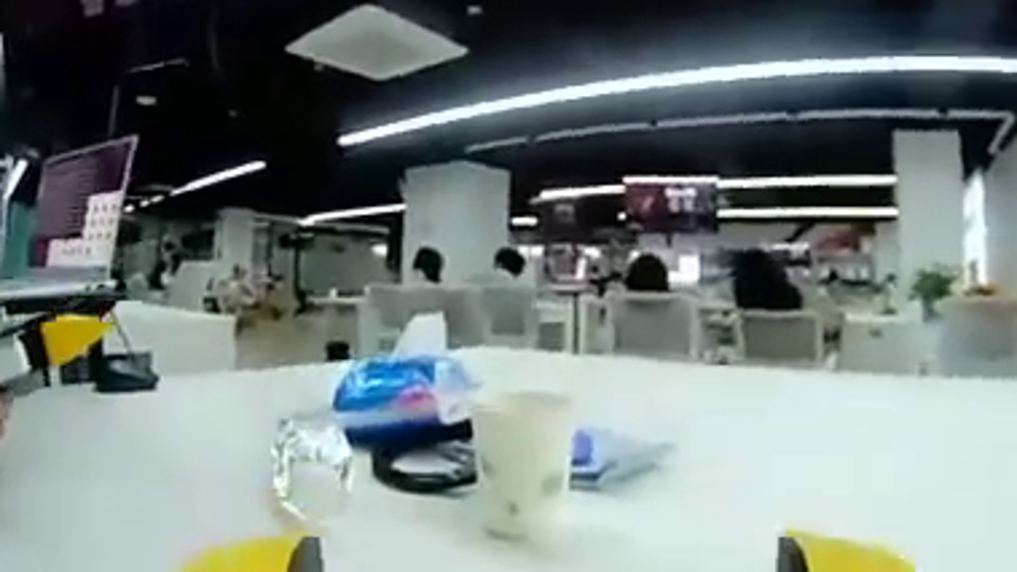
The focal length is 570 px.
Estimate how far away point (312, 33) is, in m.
3.549
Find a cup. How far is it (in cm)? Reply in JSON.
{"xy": [524, 428], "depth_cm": 32.0}
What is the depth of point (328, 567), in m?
0.268
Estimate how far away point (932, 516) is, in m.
0.306
